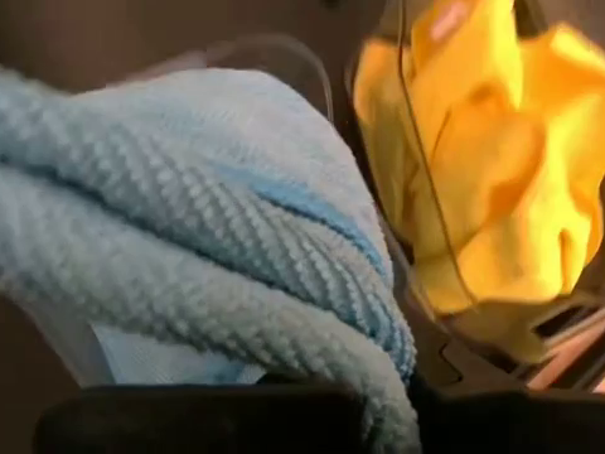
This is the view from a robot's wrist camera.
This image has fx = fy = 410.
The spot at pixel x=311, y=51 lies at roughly 0.325m from the camera.
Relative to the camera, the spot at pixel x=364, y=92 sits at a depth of 0.316m.
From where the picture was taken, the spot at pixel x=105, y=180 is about 0.066m away.
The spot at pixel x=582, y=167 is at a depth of 0.282m.
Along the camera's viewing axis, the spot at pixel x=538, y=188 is 0.204m out.
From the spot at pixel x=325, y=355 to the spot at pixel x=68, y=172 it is 0.049m.
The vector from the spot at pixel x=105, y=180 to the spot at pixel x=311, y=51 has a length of 0.293m.
